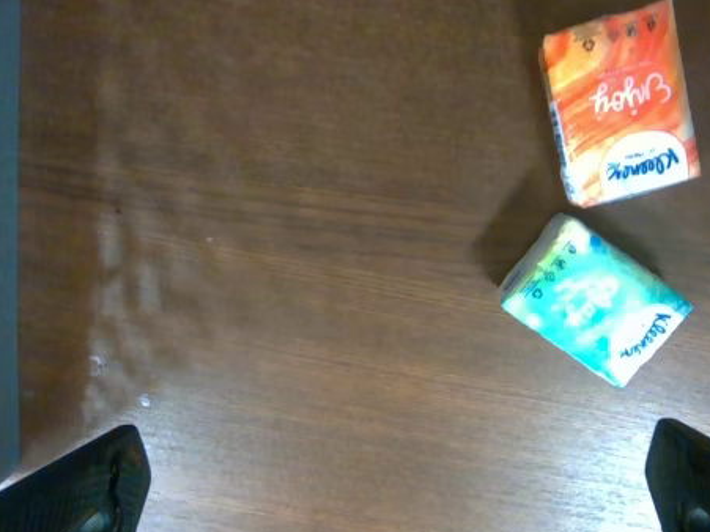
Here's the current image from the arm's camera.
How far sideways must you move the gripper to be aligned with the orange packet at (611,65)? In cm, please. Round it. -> right: 9 cm
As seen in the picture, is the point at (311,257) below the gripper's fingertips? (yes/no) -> no
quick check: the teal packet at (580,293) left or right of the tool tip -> right
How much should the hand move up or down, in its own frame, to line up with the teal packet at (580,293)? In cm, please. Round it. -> down: 4 cm
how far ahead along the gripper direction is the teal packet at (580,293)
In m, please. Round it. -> 0.14 m
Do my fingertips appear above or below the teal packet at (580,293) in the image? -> below
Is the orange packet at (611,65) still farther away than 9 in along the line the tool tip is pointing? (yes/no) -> no
